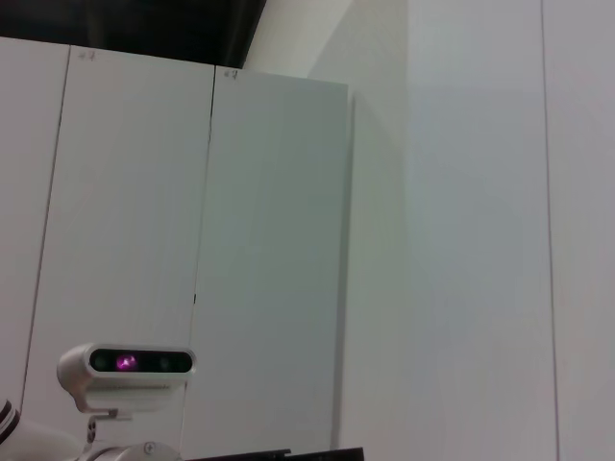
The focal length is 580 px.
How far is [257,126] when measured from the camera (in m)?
1.340

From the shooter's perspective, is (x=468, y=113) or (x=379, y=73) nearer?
(x=468, y=113)

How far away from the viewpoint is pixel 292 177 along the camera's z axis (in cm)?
132.8

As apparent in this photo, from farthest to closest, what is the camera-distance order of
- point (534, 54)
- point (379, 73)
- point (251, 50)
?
point (251, 50) > point (379, 73) > point (534, 54)

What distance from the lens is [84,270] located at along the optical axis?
119.6cm

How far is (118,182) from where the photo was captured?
1.250 m

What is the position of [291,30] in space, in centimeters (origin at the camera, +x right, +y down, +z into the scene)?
(-7.8, -70.4, 202.9)

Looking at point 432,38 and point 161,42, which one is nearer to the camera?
point 432,38

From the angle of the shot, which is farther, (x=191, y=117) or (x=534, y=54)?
(x=191, y=117)

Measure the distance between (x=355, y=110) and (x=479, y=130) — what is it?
1.797 feet

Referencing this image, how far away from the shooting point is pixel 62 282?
118.2cm

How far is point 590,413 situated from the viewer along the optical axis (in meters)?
0.577

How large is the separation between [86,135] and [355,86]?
59.8 cm

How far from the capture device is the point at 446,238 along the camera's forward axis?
0.868 meters

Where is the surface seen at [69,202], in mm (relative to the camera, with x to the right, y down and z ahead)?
(-508, -64, 1219)

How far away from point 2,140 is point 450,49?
0.915 metres

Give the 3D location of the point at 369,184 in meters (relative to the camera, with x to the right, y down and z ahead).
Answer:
(0.113, -0.099, 1.188)

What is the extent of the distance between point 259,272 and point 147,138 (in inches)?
15.13

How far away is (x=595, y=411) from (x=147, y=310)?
0.886 m

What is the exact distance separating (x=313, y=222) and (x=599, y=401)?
2.684 feet

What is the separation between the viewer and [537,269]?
66.7 cm

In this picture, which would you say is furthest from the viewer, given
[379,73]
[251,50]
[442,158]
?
[251,50]

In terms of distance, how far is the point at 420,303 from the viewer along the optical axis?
0.936 metres
